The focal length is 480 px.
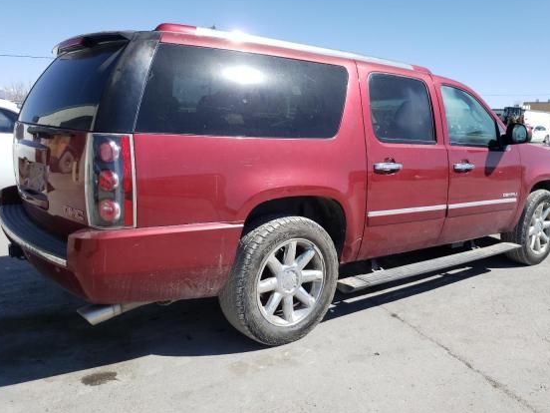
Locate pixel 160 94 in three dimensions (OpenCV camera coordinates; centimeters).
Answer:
(-61, -60, 261)

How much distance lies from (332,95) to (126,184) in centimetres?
157

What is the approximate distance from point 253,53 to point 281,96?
1.02 feet

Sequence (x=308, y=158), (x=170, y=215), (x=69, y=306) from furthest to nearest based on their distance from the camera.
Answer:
(x=69, y=306) > (x=308, y=158) > (x=170, y=215)

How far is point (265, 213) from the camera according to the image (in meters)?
3.15

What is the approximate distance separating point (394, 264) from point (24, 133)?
3.43m

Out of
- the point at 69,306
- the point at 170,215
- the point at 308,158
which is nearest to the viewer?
the point at 170,215

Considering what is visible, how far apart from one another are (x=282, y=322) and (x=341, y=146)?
1239 mm

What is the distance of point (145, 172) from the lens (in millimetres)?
2498

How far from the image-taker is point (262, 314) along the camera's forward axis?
3.04 m

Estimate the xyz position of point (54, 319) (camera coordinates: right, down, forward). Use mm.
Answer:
(-1592, 817, 3553)

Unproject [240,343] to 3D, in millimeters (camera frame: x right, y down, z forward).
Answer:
(-227, 909, 3219)

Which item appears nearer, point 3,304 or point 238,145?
point 238,145

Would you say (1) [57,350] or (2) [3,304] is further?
(2) [3,304]

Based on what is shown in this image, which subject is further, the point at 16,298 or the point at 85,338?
the point at 16,298

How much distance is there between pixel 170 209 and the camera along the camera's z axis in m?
2.59

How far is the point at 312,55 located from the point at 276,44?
0.29 meters

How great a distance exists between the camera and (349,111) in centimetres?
336

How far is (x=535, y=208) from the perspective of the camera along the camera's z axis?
4962mm

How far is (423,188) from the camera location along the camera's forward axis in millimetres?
3792

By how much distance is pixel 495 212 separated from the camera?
452 centimetres

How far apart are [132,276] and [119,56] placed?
1.17 metres

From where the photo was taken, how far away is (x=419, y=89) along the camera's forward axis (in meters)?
3.98
